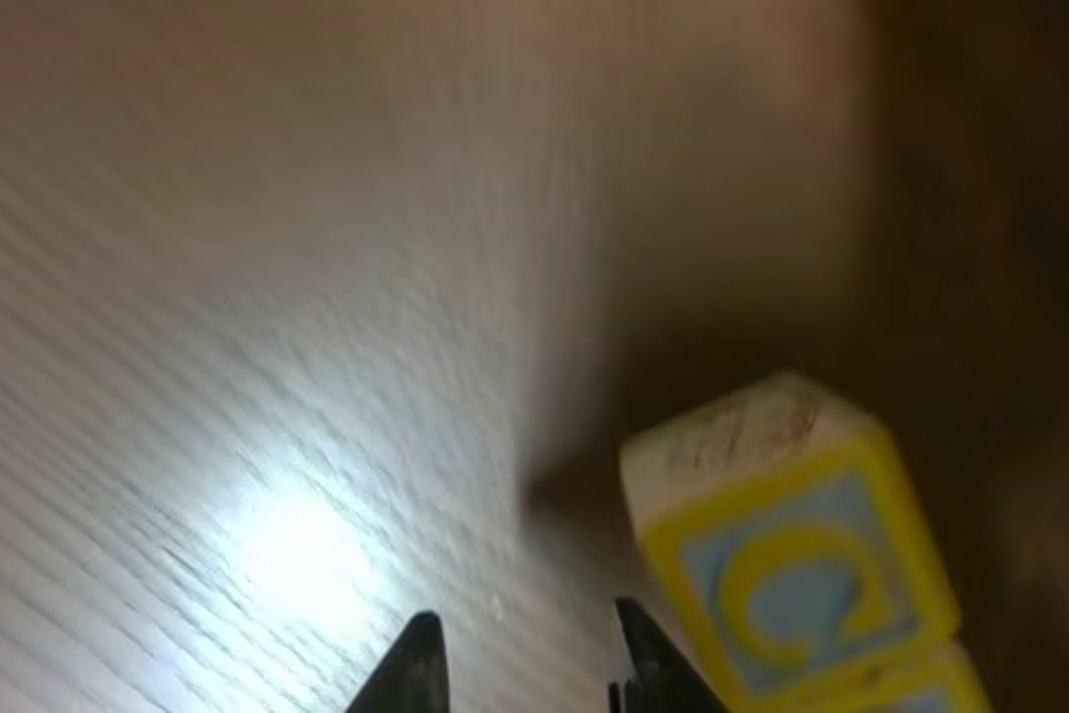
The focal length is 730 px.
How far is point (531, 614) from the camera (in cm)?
12.3
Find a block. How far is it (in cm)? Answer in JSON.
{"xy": [781, 533], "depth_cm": 8.5}
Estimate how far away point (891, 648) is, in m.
0.087
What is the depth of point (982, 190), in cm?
10.4
